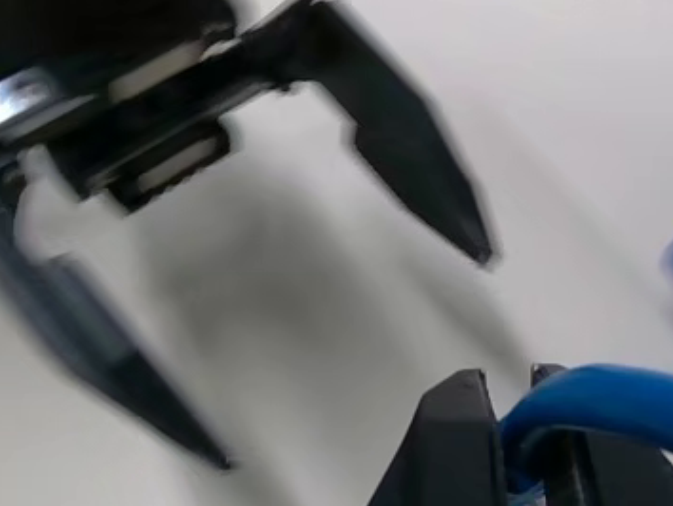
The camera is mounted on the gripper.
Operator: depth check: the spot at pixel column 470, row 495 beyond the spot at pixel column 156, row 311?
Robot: nope
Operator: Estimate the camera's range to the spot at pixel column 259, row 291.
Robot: approximately 25.8 cm
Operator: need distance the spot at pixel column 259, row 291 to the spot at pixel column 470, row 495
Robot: approximately 19.6 cm
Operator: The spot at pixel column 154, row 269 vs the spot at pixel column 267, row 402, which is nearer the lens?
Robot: the spot at pixel column 267, row 402
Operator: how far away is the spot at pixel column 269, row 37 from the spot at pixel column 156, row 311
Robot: approximately 9.7 cm
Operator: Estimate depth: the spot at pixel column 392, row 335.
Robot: approximately 24.0 cm
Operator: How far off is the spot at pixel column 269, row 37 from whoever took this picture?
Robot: approximately 21.7 cm
